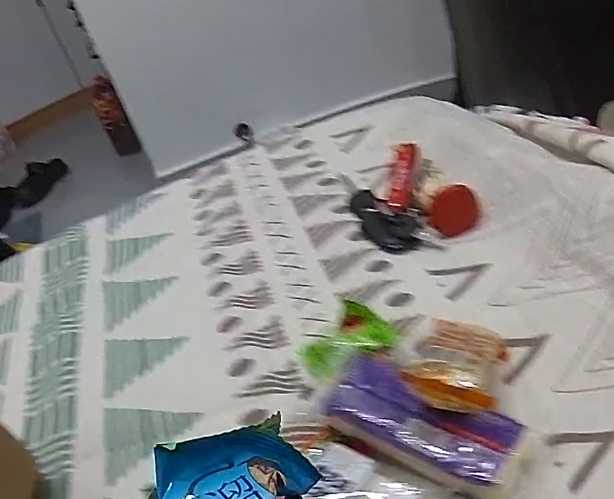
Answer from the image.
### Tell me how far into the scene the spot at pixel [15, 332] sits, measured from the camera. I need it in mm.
about 556 mm

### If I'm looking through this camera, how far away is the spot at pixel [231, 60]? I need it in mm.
about 1533 mm

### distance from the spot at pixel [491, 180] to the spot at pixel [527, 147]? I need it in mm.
about 54 mm

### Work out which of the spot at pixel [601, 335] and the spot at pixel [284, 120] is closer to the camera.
the spot at pixel [601, 335]

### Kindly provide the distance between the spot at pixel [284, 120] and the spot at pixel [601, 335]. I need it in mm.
about 1393 mm

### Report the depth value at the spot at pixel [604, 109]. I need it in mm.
about 525 mm

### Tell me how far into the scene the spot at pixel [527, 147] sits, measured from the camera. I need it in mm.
about 496 mm

